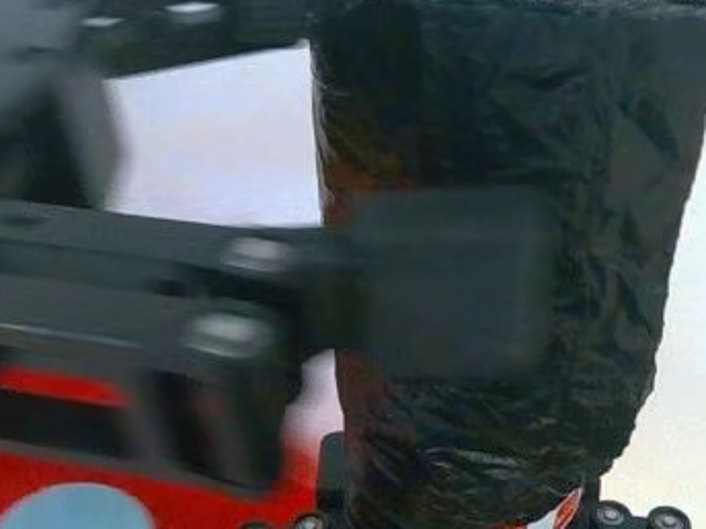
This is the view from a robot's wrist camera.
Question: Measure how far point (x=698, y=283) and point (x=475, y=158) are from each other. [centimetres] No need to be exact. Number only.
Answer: 18

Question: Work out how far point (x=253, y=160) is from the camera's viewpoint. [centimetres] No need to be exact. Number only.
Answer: 29

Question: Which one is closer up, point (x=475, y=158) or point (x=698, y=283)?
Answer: point (x=475, y=158)

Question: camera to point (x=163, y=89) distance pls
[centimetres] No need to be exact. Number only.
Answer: 30

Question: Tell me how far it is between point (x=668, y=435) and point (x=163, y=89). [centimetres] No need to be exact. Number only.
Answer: 21

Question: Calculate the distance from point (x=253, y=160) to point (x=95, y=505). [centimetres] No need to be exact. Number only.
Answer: 13

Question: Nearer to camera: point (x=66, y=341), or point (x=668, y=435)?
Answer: point (x=66, y=341)

